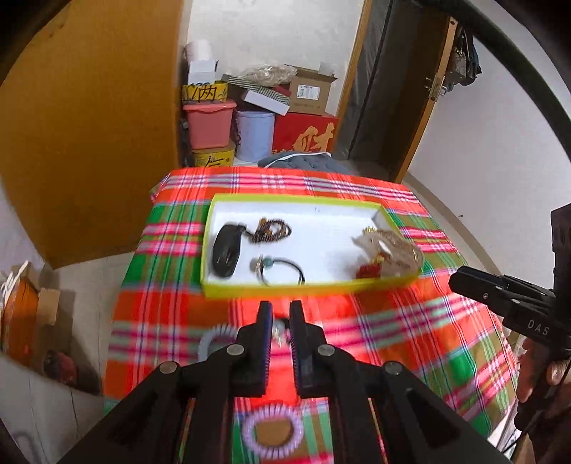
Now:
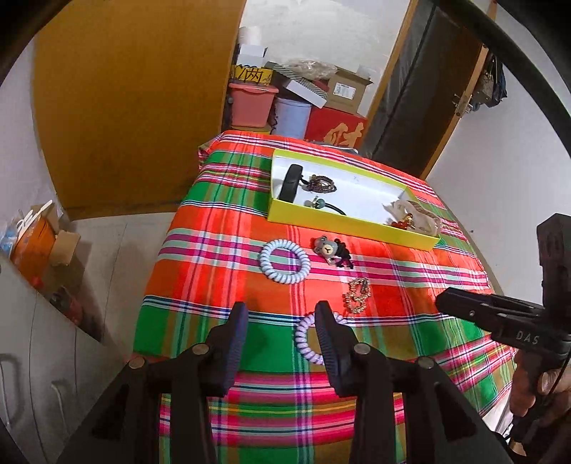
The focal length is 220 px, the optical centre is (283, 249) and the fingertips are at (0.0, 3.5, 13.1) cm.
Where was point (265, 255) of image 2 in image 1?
[203, 347]
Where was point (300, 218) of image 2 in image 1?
[241, 293]
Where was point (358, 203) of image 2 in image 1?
[319, 243]
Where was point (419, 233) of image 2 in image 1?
[394, 276]
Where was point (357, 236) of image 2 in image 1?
[316, 295]
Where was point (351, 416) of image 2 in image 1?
out of view
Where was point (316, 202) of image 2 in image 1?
[262, 263]
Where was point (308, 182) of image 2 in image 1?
[253, 234]
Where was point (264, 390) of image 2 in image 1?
out of view
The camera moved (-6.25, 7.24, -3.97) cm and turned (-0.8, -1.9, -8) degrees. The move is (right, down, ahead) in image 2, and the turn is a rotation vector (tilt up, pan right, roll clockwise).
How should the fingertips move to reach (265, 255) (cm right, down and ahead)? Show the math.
Same point in image 1: (203, 347)
Lens distortion: too large to triangulate
Estimated depth ≈ 22.1 cm
Right of the camera = (x - centre x) × depth / focal length = (265 - 283) × 22.1 / 220 = -1.8 cm
Down from the camera = (y - centre y) × depth / focal length = (255 - 249) × 22.1 / 220 = 0.6 cm
Offset = (right, down, depth) - fingertips = (-1.8, 0.6, 22.1) - (0.0, 3.5, 13.1) = (-1.8, -2.9, 9.0) cm
Would closing now pinch that exact spot? no
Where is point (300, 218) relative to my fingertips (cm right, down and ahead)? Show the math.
Same point in image 1: (241, 293)
Lens distortion: small
Without the rotation = (241, 293) rotated by (0.8, 1.9, 8) degrees = (243, 284)
Shift in y = 284 - 218 = 66 px
Pixels from centre = 284 - 249 = 35 px
Depth = (focal length × move down - pixels from centre × move ahead) / shift = (220 × 7.24 - 35 × (-3.97)) / 66 = (1592.8 - (-138.95)) / 66 = 1731.75 / 66 = 26.2 cm
Right of the camera = (x - centre x) × depth / focal length = (300 - 283) × 26.2 / 220 = 2.0 cm
Down from the camera = (y - centre y) × depth / focal length = (218 - 249) × 26.2 / 220 = -3.7 cm
Offset = (right, down, depth) - fingertips = (2.0, -3.7, 26.2) - (0.0, 3.5, 13.1) = (2.0, -7.2, 13.1) cm
Would closing now pinch that exact spot? no
